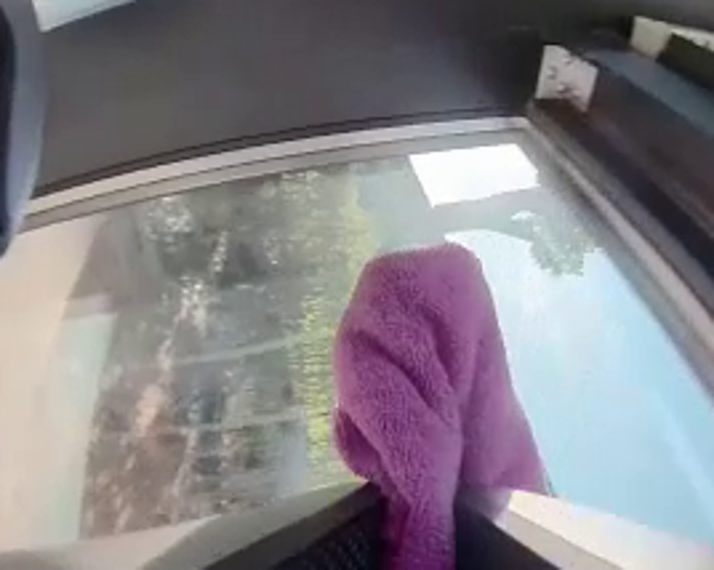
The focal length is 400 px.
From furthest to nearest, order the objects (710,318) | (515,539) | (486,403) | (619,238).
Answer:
(619,238), (710,318), (486,403), (515,539)

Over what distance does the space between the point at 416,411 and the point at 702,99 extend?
0.804ft

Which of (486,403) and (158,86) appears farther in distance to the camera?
(158,86)

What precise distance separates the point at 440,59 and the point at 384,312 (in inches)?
9.24

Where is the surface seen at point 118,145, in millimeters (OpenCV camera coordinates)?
(-178, -102, 279)

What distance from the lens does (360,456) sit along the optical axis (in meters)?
0.107

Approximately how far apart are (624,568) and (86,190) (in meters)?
0.379

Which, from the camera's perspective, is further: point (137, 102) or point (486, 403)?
point (137, 102)

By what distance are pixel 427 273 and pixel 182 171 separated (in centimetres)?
25.6

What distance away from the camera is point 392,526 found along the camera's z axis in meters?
0.093

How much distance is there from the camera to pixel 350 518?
0.280 feet

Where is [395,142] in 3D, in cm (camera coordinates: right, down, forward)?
(2.8, -11.2, 30.8)

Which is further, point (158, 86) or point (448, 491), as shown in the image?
point (158, 86)

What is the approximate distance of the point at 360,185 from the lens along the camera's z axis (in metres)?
0.306

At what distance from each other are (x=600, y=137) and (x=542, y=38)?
0.087 metres

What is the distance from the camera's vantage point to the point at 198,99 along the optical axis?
266mm

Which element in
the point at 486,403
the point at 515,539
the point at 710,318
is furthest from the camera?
the point at 710,318

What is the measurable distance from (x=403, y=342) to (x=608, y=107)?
254 mm

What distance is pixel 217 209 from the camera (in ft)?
1.013

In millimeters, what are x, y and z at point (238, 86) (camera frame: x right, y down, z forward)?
(-84, -135, 264)

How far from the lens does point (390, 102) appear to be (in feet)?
0.936

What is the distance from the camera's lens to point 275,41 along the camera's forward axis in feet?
0.806

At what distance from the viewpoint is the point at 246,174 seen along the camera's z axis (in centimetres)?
30.5
